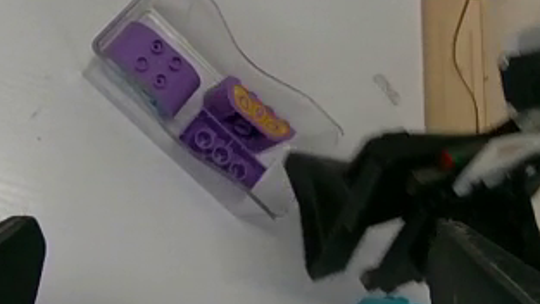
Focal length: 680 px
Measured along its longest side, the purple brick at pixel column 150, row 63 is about 2 in.
